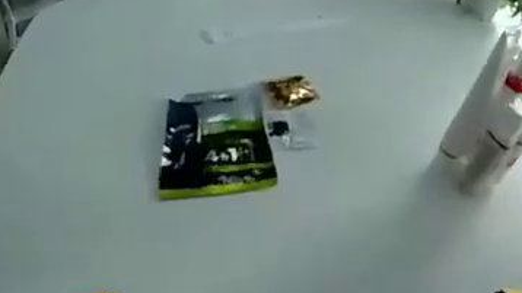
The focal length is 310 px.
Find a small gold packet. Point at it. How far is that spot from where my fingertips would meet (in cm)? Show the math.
Where the fingertips would meet: pixel (301, 275), depth ~ 12.4 cm
Small gold packet: pixel (289, 92), depth ~ 39.6 cm
Ahead = object depth - fingertip depth = 39.6 - 12.4 = 27.2 cm
Right of the fingertips ~ -2.0 cm
Down from the fingertips ~ -13.4 cm
Straight-line distance = sqrt(ahead**2 + right**2 + down**2) = sqrt(27.2**2 + (-2.0)**2 + (-13.4)**2) = 30.4 cm
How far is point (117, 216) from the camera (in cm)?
24.8
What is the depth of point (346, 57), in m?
0.482
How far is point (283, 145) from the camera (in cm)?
33.4
